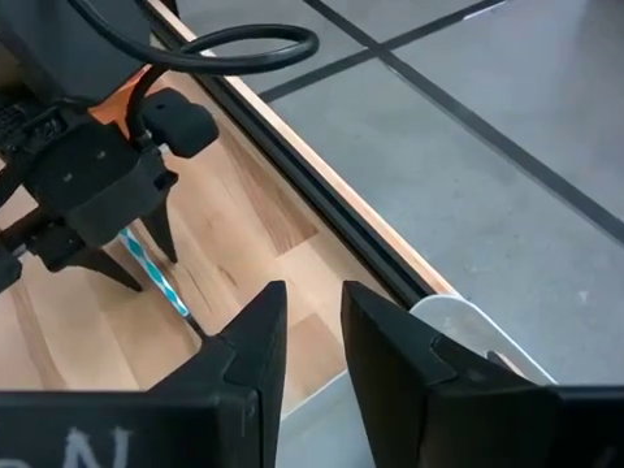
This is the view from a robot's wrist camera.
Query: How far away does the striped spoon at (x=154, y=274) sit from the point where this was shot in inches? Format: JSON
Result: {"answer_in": 12.4}
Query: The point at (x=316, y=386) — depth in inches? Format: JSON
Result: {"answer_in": 11.1}
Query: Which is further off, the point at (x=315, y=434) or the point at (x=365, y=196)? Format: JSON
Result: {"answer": "point at (x=365, y=196)"}
